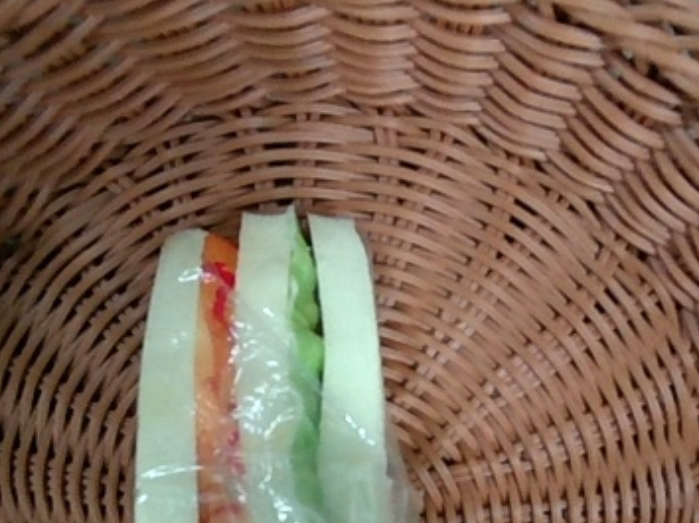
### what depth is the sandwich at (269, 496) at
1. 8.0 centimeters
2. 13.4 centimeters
2

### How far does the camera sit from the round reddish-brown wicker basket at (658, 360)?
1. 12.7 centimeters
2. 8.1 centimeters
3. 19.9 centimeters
3

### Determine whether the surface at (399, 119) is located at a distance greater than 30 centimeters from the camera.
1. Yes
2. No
2

